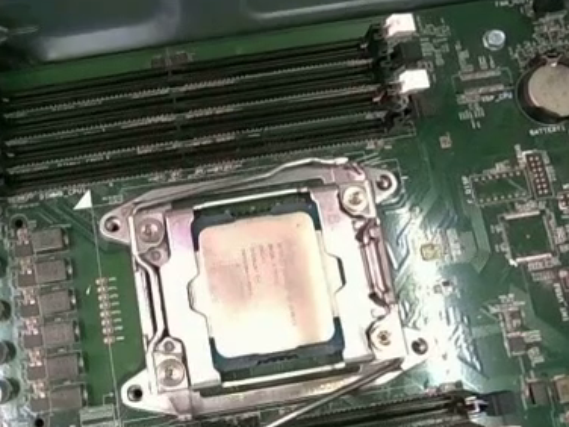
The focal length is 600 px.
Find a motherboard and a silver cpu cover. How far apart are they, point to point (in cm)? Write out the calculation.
Motherboard: at (76, 261), depth ≈ 20.3 cm
Silver cpu cover: at (268, 306), depth ≈ 19.2 cm
Gap across the image ≈ 6.5 cm
Depth gap = 20.3 − 19.2 = 1.1 cm
Distance = √(gap across the image² + depth gap²) = √(6.5² + 1.1²) = 6.6 cm
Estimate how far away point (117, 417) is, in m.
0.193
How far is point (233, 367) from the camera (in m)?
0.194
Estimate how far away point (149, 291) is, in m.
0.198
